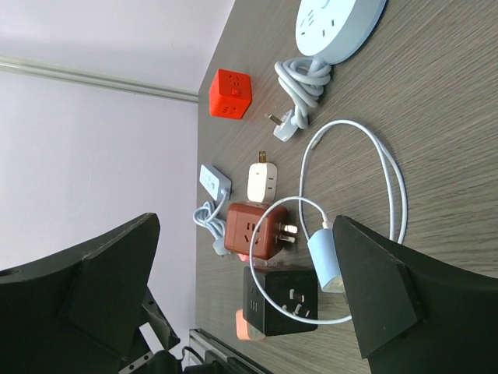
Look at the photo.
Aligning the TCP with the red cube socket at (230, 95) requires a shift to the left.
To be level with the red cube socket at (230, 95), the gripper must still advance 36.1cm.
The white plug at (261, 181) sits 27.1cm from the gripper's fingertips.
